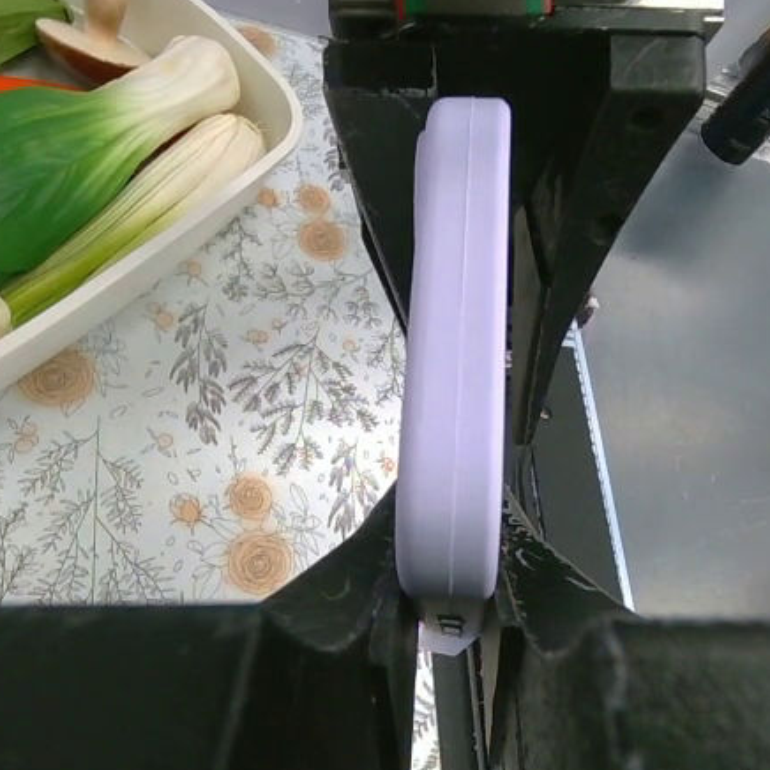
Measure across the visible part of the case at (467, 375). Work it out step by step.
Physical size ≈ 1.1 cm
Edges: (407, 373), (504, 377)
Size in pixels = √((504 − 407)² + (377 − 373)²) = 97 px
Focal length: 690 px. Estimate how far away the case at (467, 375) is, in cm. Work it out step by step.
Distance = focal length × physical size / size in pixels = 690 × 1.1 / 97 = 7.8 cm
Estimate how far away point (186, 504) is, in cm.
42.3
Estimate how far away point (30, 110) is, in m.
0.395
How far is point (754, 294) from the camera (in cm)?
73.8
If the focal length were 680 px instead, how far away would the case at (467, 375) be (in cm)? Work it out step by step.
Distance = focal length × physical size / size in pixels = 680 × 1.1 / 97 = 7.7 cm
